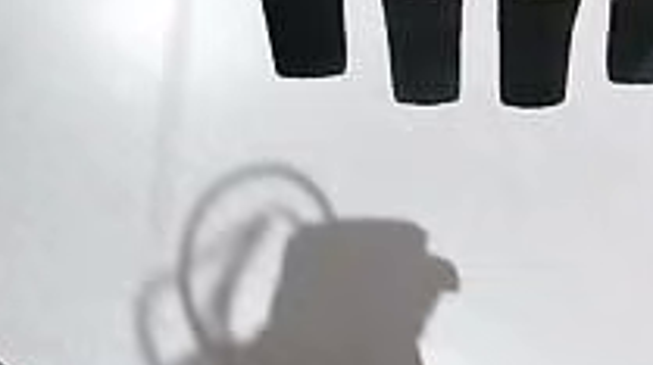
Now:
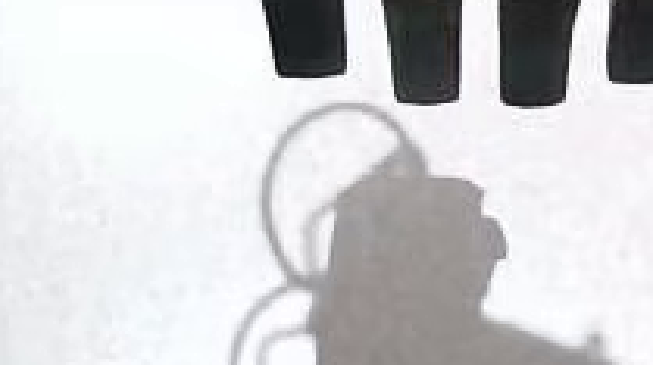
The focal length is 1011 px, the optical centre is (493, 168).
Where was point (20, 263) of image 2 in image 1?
[185, 187]
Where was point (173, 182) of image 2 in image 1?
[323, 132]
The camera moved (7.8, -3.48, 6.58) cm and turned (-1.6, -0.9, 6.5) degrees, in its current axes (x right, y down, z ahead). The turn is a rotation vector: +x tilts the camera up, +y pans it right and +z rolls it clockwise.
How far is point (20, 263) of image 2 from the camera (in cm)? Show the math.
In image 1: (185, 187)
Lens distortion: small
With the camera's turn undone = (185, 187) rotated by (1.6, 0.9, -6.5) degrees = (205, 192)
Parallax in x = 205 - 20 = 185 px
Pixels from centre = 205 - 493 = -288 px
Depth = (focal length · move right - pixels from centre · move ahead) / parallax = (1011 · 7.8 - (-288) · 6.58) / 185 = (7885.8 - (-1895.04)) / 185 = 9780.84 / 185 = 52.9 cm
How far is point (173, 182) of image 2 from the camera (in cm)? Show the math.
In image 1: (323, 132)
Lens distortion: small
With the camera's turn undone = (323, 132) rotated by (1.6, 0.9, -6.5) degrees = (335, 122)
Parallax in x = 335 - 173 = 162 px
Pixels from centre = 335 - 493 = -158 px
Depth = (focal length · move right - pixels from centre · move ahead) / parallax = (1011 · 7.8 - (-158) · 6.58) / 162 = (7885.8 - (-1039.64)) / 162 = 8925.44 / 162 = 55.1 cm
